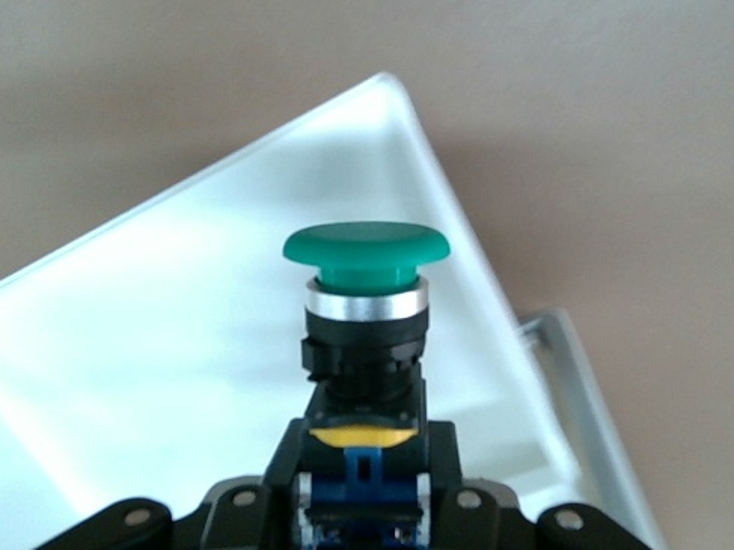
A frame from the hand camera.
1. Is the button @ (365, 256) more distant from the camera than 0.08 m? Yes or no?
Yes.
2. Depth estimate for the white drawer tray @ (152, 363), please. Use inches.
12.5 in.
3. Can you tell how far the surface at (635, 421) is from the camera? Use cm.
33.9 cm.
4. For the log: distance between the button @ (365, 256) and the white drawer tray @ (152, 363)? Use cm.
22.5 cm.
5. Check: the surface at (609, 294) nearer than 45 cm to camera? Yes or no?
Yes.
